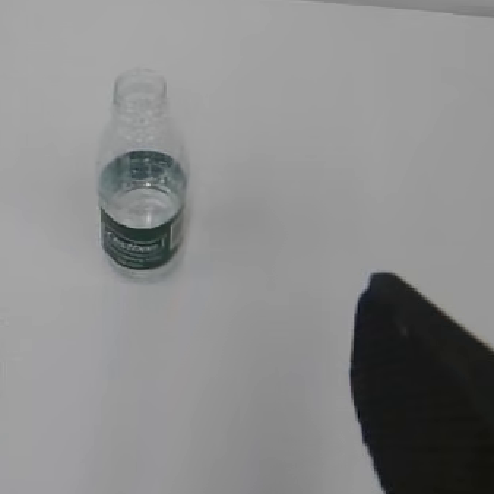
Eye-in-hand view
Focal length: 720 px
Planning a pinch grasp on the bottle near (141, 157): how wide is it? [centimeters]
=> Around 5.4 centimeters.
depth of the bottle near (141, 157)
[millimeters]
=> Around 417 millimeters.
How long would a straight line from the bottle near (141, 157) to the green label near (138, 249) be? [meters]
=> Around 0.075 meters.
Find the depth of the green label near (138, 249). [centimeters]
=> Around 46.2 centimeters.
